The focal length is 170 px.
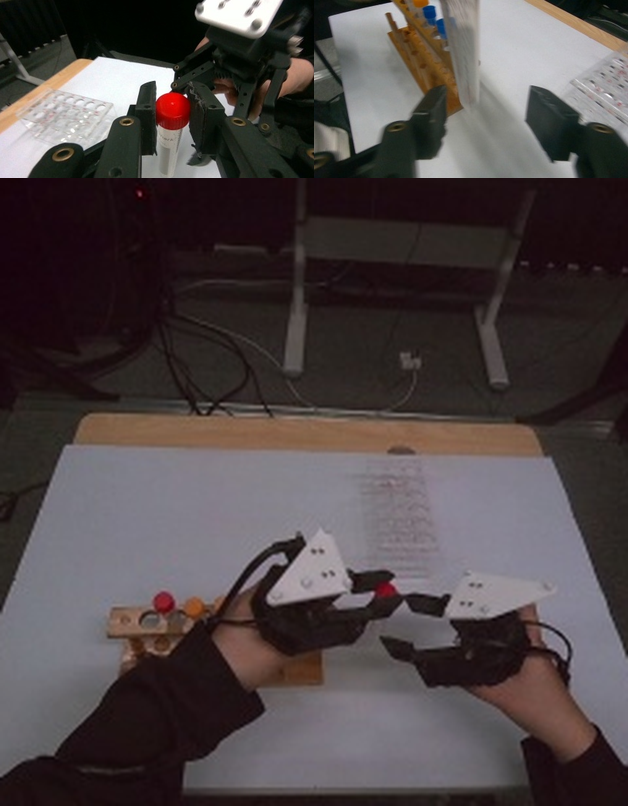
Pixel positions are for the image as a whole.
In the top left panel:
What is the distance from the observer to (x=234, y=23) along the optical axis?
0.13 m

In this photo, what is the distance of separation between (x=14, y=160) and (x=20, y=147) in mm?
27

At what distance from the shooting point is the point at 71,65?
584 mm

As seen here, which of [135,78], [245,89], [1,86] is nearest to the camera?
[245,89]

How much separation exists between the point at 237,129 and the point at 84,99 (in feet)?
0.98

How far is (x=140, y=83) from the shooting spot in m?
0.46

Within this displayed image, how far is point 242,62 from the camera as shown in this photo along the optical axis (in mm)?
156

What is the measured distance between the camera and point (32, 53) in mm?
2023

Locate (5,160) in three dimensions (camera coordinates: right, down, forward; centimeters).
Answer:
(-27.6, 12.9, 30.0)

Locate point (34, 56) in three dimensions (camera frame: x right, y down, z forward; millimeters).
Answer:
(-1447, -384, 1959)

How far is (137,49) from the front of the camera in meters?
1.33

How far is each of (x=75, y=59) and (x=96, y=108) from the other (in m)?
1.78

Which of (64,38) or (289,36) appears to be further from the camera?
(64,38)

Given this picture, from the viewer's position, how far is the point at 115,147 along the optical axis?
5.7 centimetres

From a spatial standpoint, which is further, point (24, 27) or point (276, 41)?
point (24, 27)

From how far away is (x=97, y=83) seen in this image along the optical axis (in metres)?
0.46

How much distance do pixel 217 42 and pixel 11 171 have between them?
0.38m
